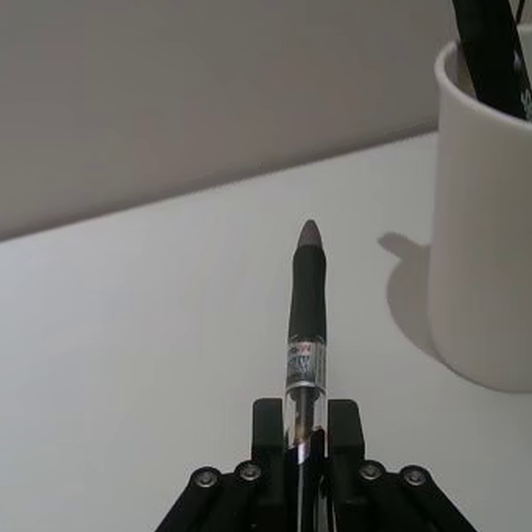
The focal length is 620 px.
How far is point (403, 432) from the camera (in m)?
0.22
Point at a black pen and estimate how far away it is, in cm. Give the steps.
Location: (306, 326)
Endpoints: (286, 381), (325, 381)
Apparent size = 325 - 286 = 39 px
Actual size: about 1.1 cm
Distance = focal length * actual size / apparent size = 620 * 1.1 / 39 = 17.5 cm
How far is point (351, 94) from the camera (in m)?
0.35
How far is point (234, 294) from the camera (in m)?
0.28
